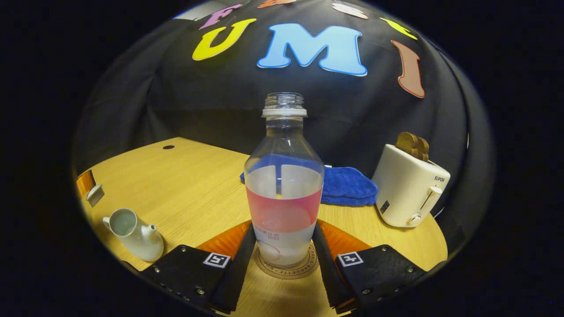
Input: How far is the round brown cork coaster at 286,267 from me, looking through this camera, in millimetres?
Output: Roughly 104 mm.
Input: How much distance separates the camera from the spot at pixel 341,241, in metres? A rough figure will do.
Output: Depth: 0.09 m.
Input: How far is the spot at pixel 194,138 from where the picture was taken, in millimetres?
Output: Close to 542 mm.
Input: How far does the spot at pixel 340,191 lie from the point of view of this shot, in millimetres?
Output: Depth: 250 mm.
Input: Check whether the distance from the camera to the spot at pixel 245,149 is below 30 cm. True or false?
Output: False.
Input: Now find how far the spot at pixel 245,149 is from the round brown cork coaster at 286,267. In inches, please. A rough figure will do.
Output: Around 17 in.
